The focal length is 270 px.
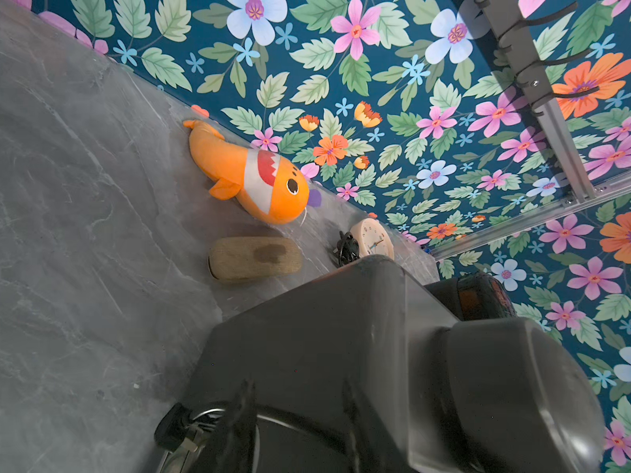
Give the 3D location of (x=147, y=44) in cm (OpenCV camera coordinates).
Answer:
(-25.6, -27.4, 39.2)

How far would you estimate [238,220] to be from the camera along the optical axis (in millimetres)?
435

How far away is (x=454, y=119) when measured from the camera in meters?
0.532

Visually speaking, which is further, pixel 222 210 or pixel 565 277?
pixel 565 277

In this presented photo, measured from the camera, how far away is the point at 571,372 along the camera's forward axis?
0.132 metres

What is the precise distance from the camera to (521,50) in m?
0.386

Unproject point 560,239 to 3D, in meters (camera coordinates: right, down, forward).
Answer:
(0.659, 0.008, 0.742)

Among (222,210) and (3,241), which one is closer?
(3,241)

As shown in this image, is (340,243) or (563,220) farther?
(563,220)

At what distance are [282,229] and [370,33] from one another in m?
0.325

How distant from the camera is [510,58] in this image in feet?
1.299

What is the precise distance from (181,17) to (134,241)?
12.02 inches

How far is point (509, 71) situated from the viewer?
17.84 inches

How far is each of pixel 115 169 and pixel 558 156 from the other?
31.52 inches

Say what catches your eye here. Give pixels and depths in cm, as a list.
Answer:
- tan case (254, 258): 38.4 cm
- orange fish plush (254, 176): 38.6 cm

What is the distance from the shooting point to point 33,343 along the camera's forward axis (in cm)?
23.0

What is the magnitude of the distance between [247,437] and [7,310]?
0.983 feet

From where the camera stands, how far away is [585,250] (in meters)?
0.700
